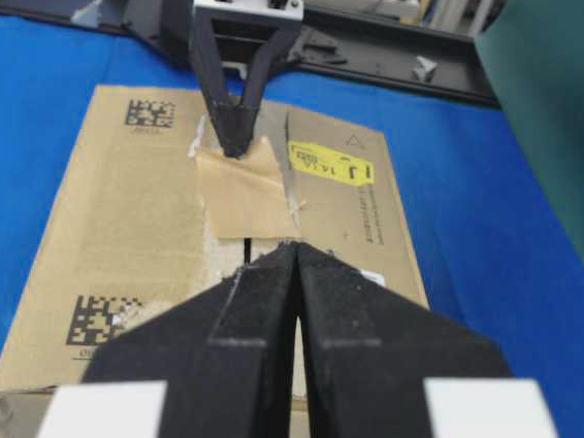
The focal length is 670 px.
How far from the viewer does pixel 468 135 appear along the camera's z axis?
0.75m

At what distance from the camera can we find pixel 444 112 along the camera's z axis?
2.554 ft

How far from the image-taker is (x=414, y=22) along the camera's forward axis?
1187mm

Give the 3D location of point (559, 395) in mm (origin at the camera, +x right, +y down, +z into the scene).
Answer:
(192, 127, 476)

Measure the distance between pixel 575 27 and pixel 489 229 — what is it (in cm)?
24.5

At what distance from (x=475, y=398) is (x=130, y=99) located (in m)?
0.41

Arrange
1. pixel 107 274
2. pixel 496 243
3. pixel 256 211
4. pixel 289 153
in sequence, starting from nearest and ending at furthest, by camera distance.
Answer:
pixel 107 274 → pixel 256 211 → pixel 289 153 → pixel 496 243

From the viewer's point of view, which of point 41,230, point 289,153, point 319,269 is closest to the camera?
point 319,269

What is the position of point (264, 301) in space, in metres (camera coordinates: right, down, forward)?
(-0.005, 0.014, 0.112)

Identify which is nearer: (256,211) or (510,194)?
(256,211)

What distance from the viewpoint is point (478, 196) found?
2.154 ft

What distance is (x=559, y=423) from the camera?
0.46 m

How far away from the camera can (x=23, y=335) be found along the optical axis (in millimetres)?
298

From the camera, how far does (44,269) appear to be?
328mm

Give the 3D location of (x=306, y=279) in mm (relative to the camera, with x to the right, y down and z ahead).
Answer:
(3, 12, 127)

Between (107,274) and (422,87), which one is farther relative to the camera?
(422,87)

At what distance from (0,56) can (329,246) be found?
1.484 feet

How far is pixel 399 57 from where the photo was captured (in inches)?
34.47

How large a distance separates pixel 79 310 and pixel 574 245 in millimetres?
483

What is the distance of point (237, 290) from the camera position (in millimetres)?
120

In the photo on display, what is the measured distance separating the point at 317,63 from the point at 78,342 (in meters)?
0.56

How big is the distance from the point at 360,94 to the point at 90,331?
52.9 centimetres
